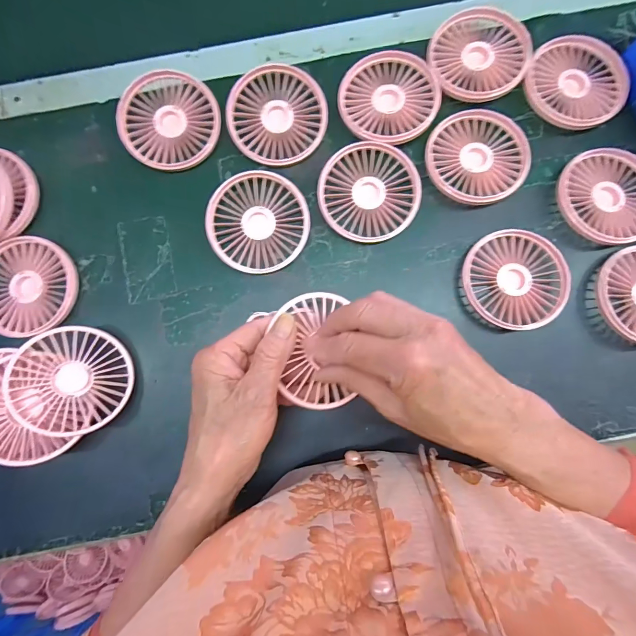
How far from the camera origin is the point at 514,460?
22.3 cm

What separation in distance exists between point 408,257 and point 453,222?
0.05m

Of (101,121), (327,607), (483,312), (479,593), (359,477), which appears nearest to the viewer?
(479,593)

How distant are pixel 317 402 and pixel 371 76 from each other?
11.89 inches

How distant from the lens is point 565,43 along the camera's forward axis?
1.134ft

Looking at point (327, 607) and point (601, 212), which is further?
point (601, 212)

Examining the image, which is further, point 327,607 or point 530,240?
point 530,240

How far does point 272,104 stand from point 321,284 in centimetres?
17.1

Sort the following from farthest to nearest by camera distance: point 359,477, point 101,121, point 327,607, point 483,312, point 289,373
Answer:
point 101,121 → point 483,312 → point 289,373 → point 359,477 → point 327,607

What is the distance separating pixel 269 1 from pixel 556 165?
2.489 ft

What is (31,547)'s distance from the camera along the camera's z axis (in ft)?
1.05

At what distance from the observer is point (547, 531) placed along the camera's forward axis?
189 mm

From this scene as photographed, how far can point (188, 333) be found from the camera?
1.115 feet

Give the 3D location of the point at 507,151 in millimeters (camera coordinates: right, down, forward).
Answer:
(173, -151, 342)

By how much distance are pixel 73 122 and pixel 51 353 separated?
0.719 feet

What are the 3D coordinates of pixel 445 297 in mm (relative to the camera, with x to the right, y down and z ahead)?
(115, -18, 340)

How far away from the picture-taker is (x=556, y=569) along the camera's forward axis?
17.4 cm

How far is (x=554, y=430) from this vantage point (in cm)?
22.6

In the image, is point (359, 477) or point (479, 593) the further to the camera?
point (359, 477)

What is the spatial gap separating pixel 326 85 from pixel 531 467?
0.35m

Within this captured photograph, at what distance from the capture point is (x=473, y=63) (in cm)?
34.8

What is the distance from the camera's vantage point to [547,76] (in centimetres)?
34.5

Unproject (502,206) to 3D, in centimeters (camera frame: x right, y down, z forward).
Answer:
(17.0, -10.2, 34.4)
